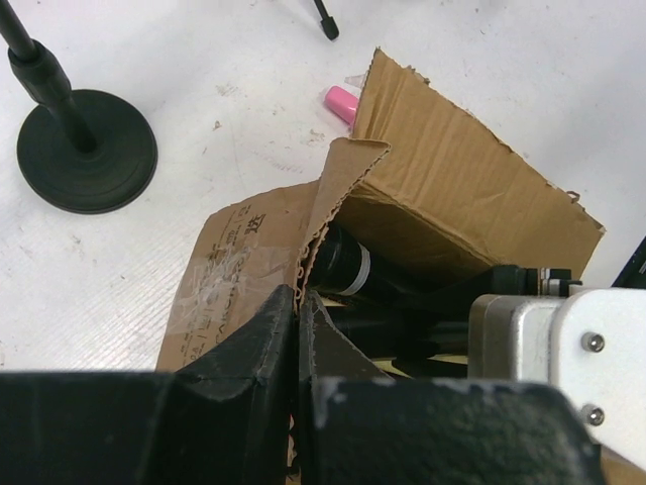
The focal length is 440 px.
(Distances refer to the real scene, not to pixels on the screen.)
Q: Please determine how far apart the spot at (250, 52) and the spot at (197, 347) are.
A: 351mm
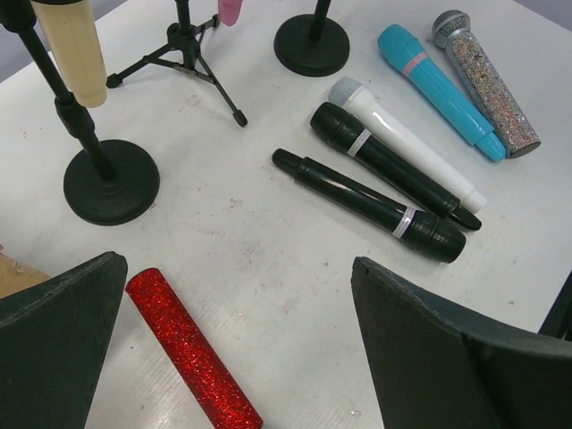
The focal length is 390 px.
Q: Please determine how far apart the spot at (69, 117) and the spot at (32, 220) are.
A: 170mm
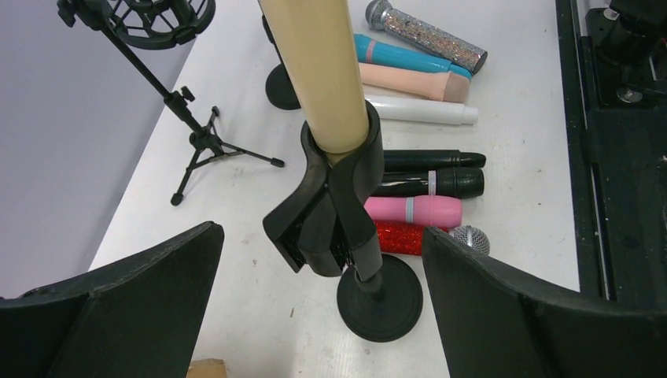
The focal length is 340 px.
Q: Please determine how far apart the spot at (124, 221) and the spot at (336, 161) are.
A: 528mm
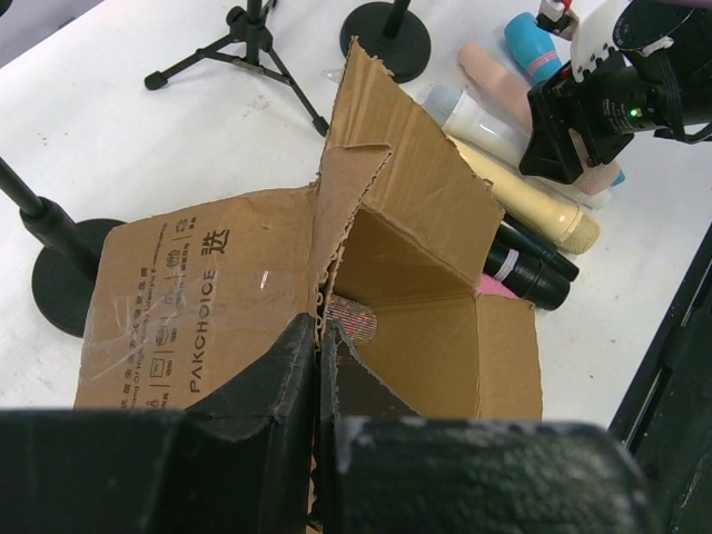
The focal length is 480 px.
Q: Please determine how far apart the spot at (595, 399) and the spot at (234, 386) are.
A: 501mm
